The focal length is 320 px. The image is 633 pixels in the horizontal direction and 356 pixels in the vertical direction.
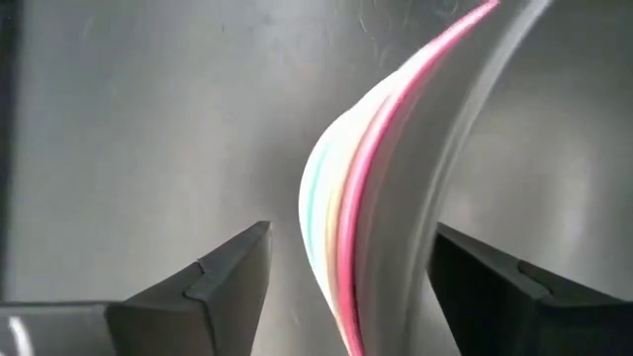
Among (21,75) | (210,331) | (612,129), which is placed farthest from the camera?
(612,129)

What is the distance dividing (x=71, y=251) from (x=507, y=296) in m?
0.305

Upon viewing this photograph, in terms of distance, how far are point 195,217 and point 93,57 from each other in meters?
0.145

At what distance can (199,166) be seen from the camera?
259mm

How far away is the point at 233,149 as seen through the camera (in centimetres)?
26.1

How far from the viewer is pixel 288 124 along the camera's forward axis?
26.4 cm

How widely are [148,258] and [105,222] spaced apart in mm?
45

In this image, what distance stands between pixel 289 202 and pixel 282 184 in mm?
16

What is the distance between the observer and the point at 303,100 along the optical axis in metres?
0.263

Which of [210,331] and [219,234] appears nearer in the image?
[210,331]

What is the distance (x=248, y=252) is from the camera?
8.0cm

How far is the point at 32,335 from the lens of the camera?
1.41 inches

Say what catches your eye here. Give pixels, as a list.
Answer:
- stacked rims (346, 227)

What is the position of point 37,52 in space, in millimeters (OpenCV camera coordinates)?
(-213, -97, 240)

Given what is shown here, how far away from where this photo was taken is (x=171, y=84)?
0.252 meters

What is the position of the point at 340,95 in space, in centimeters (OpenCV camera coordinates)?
(1.8, -7.1, 26.6)

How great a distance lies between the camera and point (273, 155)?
265mm

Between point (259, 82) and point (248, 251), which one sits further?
point (259, 82)
